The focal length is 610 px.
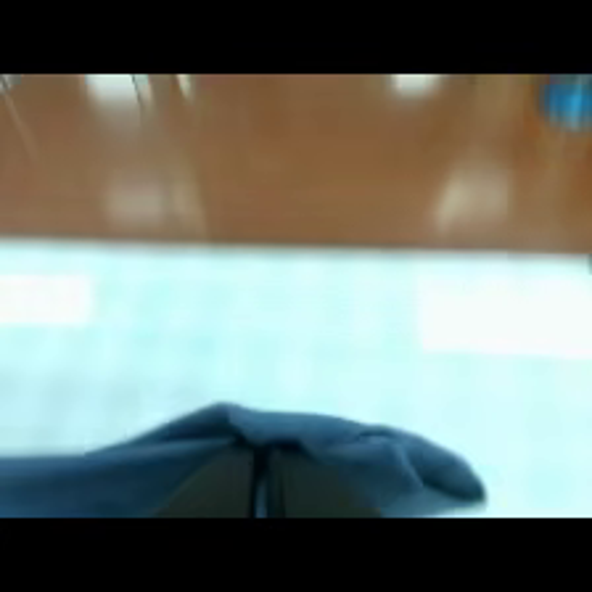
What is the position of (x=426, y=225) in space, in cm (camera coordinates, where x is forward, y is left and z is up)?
(77.4, -21.7, 13.2)

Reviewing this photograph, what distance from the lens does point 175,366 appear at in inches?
27.77

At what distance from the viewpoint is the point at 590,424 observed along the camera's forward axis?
606 millimetres

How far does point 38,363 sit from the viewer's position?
72.8 cm

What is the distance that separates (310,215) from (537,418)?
1.199 feet

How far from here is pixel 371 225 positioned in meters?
0.79

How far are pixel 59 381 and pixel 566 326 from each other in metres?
0.58

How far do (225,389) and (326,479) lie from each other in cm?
53.0

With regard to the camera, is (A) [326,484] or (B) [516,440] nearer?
(A) [326,484]

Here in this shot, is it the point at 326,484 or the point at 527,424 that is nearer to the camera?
the point at 326,484

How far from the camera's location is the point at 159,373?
0.70 meters

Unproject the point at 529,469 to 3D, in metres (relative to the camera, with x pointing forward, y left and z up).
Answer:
(0.586, -0.263, -0.135)

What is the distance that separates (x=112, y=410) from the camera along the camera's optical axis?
67.6cm

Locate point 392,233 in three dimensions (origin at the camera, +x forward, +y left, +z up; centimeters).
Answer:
(78.5, -17.5, 12.3)

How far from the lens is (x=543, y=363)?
0.65 meters

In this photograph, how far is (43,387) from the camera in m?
0.71

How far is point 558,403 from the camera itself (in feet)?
2.04

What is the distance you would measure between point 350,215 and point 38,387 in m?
0.44

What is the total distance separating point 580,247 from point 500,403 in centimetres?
24.6

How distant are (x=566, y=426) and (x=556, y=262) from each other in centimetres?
21.8

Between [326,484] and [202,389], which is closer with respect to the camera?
[326,484]
